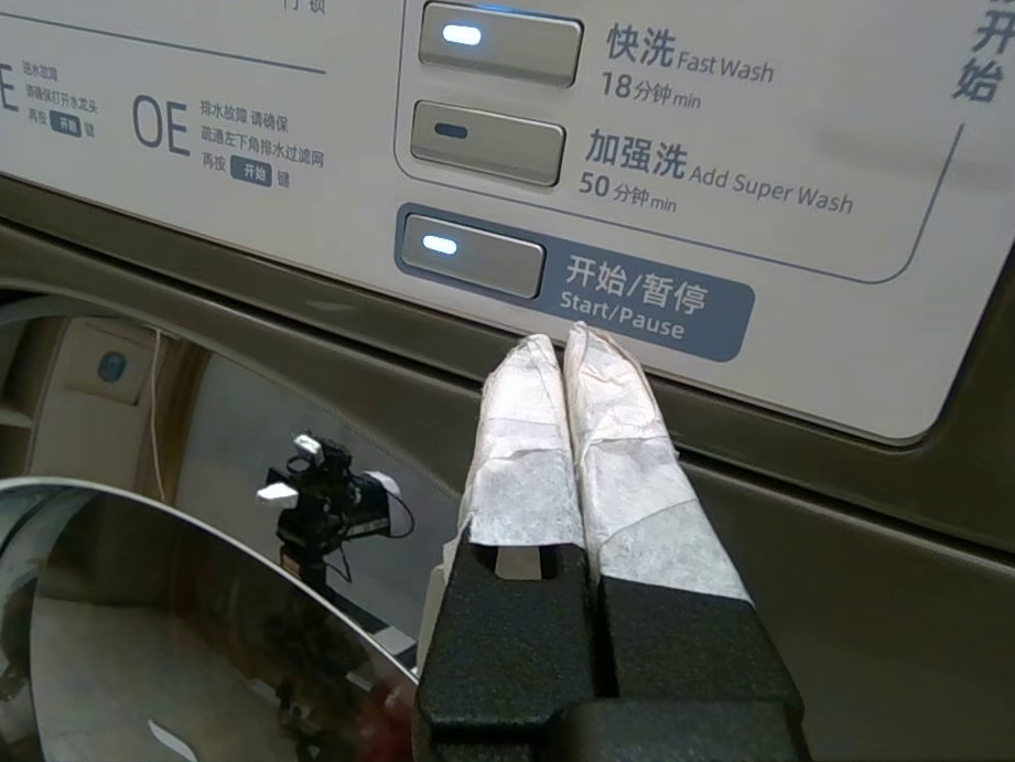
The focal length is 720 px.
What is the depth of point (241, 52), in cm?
15.9
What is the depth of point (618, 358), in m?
0.126
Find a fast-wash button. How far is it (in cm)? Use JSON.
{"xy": [463, 253], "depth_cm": 15.4}
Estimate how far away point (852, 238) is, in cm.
12.2
